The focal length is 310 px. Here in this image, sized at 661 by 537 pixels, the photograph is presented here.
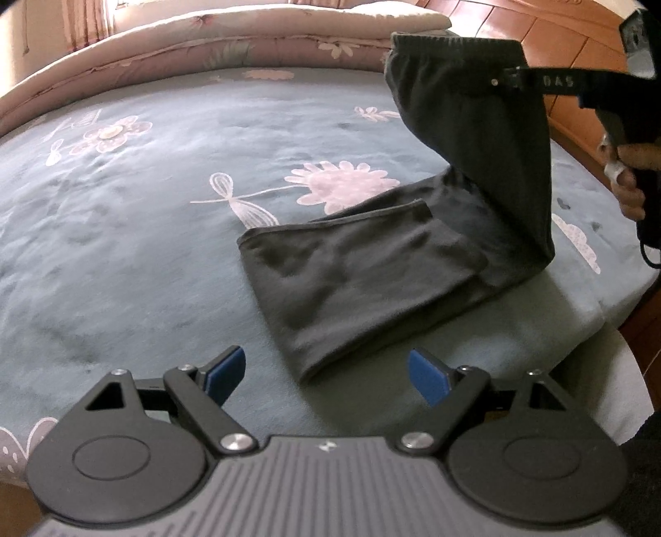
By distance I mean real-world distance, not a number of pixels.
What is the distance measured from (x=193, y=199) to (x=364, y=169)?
9.06 inches

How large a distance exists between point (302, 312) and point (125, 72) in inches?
39.06

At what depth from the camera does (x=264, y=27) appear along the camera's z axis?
0.710 m

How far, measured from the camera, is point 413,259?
27.2 centimetres

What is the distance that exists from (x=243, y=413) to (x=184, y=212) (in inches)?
8.68

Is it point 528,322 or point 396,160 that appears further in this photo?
point 396,160

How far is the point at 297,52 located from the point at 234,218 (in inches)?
32.21

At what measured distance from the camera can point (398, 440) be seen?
0.201ft

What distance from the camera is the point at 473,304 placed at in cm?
26.5

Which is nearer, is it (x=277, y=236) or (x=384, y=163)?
(x=277, y=236)

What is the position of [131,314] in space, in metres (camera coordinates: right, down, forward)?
(-0.164, 0.030, 0.221)

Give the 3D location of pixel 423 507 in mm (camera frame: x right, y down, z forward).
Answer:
(16, 39, 40)

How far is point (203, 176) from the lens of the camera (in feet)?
1.157

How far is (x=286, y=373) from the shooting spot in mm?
213

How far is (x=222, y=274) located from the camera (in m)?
0.259

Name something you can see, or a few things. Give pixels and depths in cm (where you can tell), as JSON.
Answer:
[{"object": "blue flowered bedspread", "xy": [144, 198], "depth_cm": 31.5}, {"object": "rolled pink quilt", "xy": [206, 45], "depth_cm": 69.5}, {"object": "wooden headboard", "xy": [557, 37]}]

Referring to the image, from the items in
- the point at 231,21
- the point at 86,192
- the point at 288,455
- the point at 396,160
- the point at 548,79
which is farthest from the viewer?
the point at 231,21

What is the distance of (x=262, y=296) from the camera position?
24.0 centimetres
